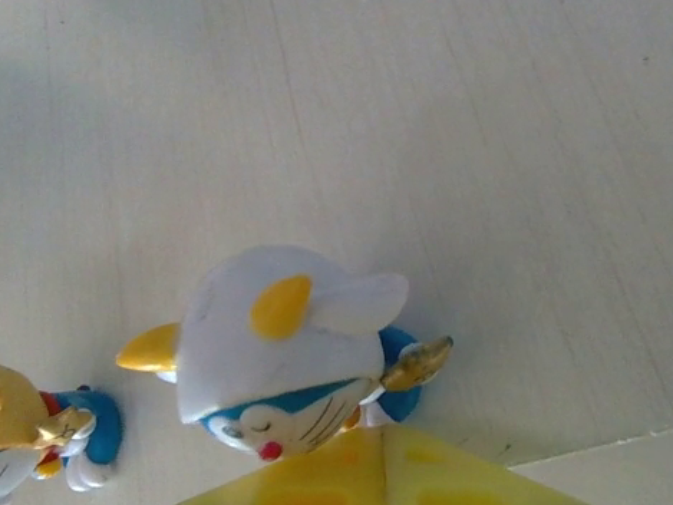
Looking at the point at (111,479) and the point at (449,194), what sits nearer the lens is the point at (449,194).
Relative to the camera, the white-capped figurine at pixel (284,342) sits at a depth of 7.4 centimeters.
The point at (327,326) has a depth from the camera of 7.7 centimeters.
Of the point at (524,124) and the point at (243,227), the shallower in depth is the point at (524,124).
